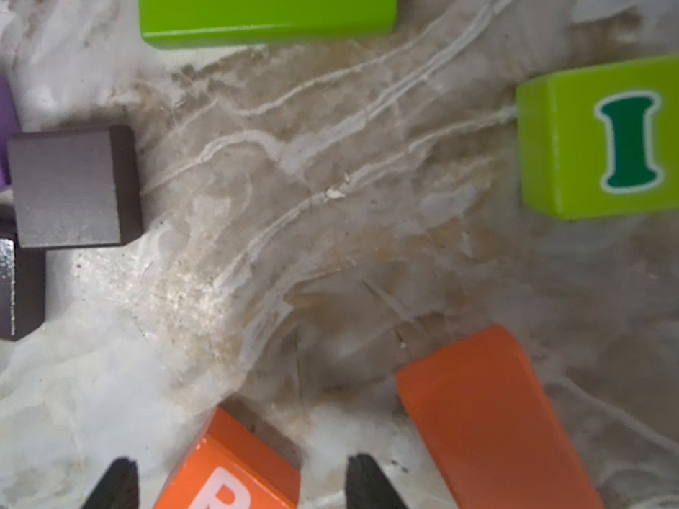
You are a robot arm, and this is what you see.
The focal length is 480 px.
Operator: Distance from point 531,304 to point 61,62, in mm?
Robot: 138
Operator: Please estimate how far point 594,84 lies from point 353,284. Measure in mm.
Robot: 67
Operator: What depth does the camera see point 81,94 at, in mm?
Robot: 121
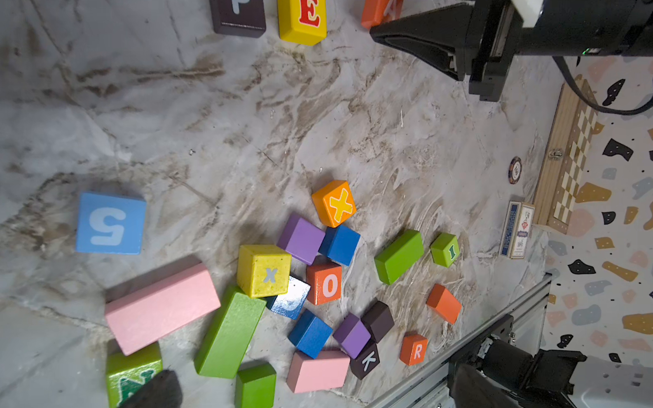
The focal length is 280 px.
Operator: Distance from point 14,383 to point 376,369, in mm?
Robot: 309
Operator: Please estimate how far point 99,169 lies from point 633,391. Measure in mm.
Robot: 562
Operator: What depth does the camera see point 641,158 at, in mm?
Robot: 543
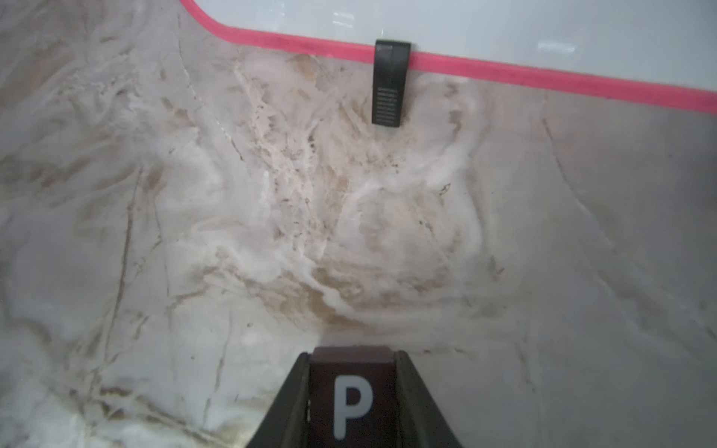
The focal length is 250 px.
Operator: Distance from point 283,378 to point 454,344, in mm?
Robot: 70
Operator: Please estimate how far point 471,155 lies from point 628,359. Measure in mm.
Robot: 89
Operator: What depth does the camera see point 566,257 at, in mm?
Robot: 98
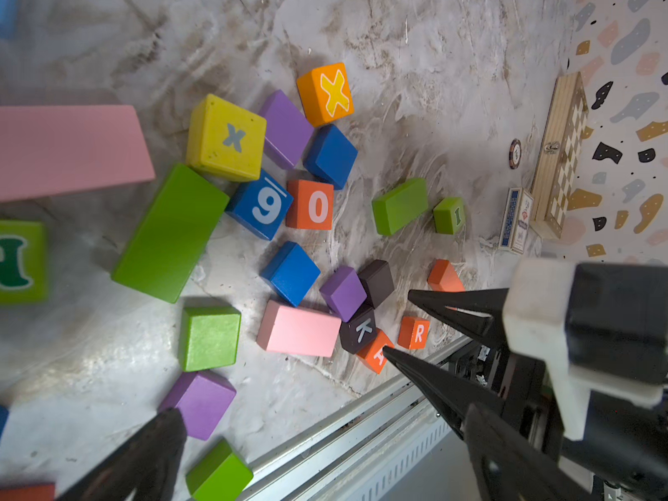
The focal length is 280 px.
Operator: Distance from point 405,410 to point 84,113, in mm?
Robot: 373
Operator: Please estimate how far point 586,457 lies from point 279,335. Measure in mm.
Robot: 183
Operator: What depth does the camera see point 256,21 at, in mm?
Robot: 166
